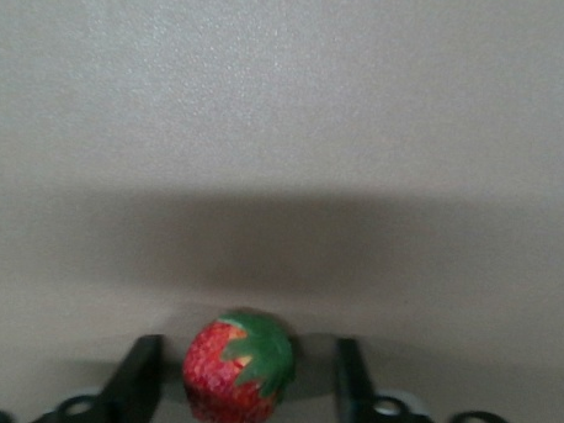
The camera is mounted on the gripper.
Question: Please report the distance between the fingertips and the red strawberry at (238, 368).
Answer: I'd put it at 0.035 m.

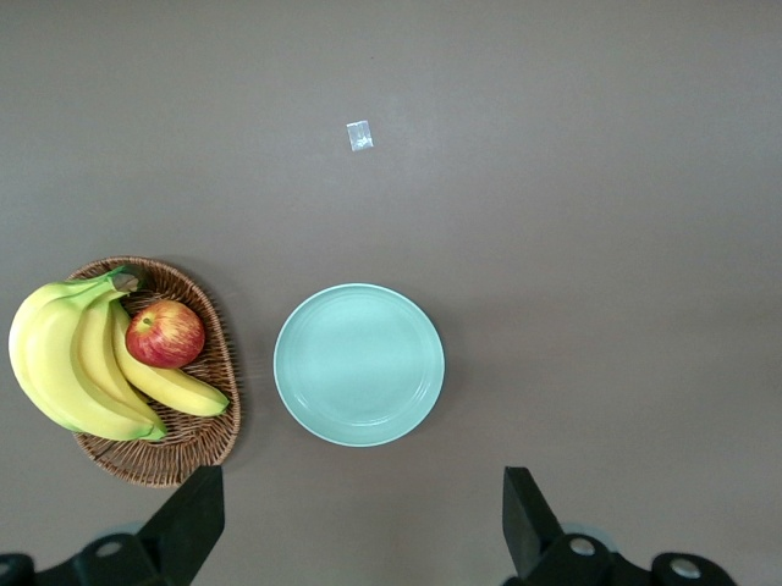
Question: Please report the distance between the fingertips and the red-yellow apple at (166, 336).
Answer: I'd put it at 0.407 m.

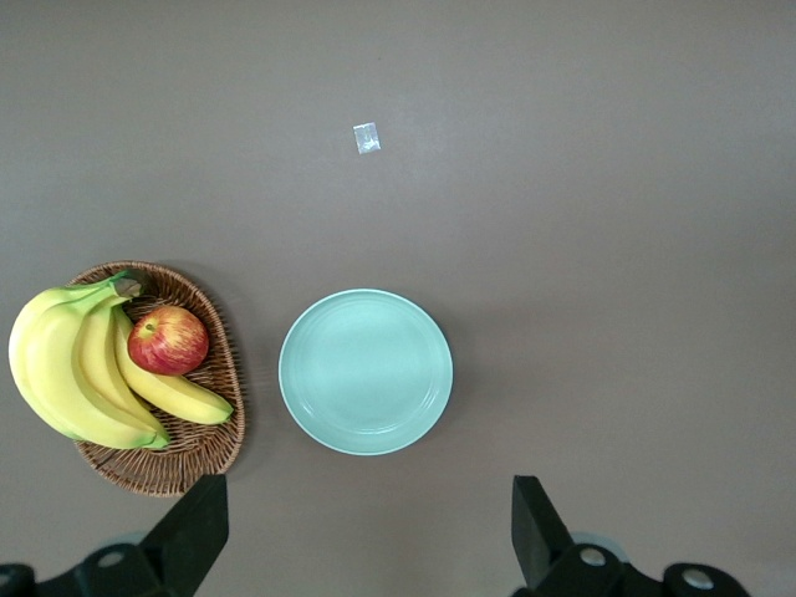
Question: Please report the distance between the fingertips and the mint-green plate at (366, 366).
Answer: I'd put it at 0.408 m.

